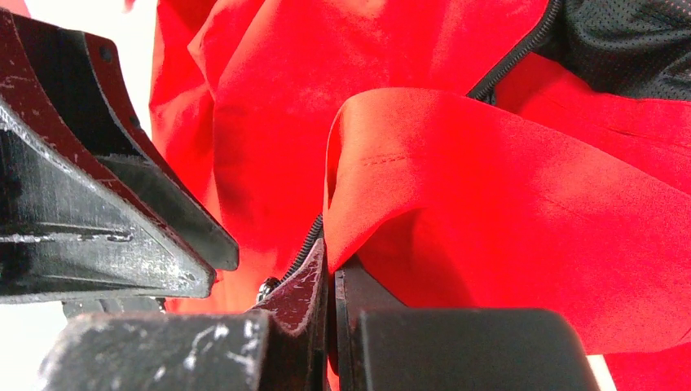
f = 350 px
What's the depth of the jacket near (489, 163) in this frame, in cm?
14.6 cm.
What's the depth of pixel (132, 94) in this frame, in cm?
42.7 cm.
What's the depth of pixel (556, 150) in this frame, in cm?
14.8 cm.
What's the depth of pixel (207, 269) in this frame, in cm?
13.1 cm.
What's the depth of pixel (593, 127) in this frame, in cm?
19.8 cm.
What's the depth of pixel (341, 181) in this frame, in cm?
13.0 cm.
